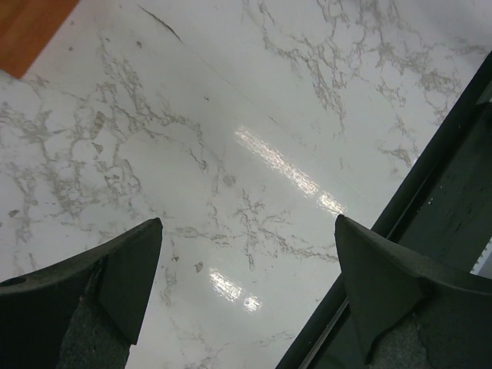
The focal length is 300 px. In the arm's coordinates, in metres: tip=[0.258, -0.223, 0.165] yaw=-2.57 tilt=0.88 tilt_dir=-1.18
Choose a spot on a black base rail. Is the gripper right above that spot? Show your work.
Black base rail: at (430, 200)
Where the gripper would land: (215, 200)
Offset right in the image: about 0.266 m
Offset up in the image: about -0.006 m
Image right, in the arm's axes = (cos(yaw), sin(yaw)) = (cos(-2.57), sin(-2.57)) = (-0.841, -0.541)
Image up, in the arm's axes = (-sin(yaw), cos(yaw)) = (0.541, -0.841)
Move = offset right * image right + offset up * image up = 0.266 * (-0.841, -0.541) + (-0.006) * (0.541, -0.841) = (-0.227, -0.139) m
New position = tip + move = (0.258, -0.223) + (-0.227, -0.139) = (0.031, -0.362) m
Distance to move = sqrt((-0.227)^2 + (-0.139)^2) = 0.266 m
Lined up (within 0.02 m)? 0.266 >= 0.02, so no
